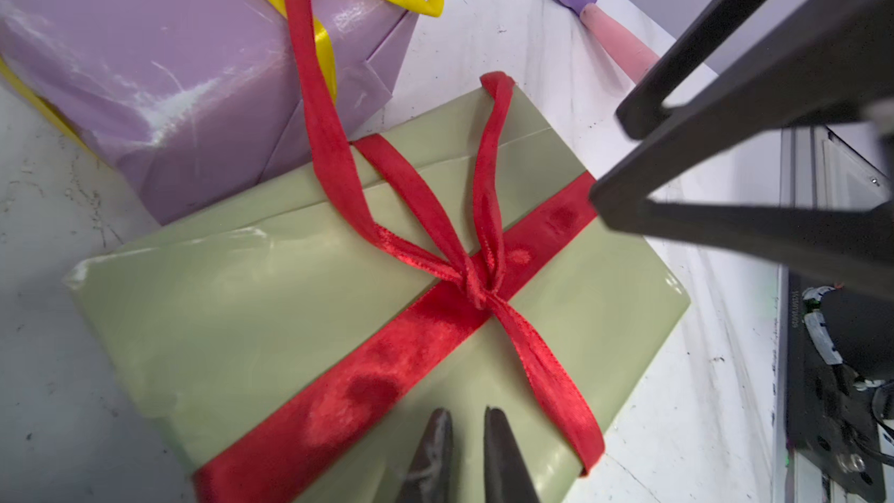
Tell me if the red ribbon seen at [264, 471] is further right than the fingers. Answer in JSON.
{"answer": false}

